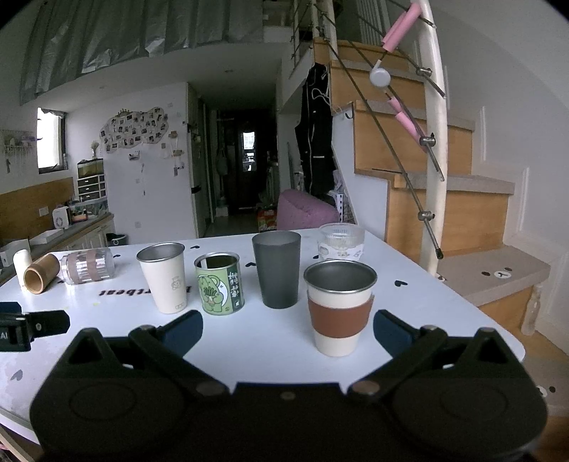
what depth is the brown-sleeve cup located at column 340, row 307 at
26.8 centimeters
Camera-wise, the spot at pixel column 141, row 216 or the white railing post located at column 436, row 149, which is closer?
The white railing post located at column 436, row 149
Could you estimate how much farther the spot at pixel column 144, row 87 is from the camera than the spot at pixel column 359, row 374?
195.5 centimeters
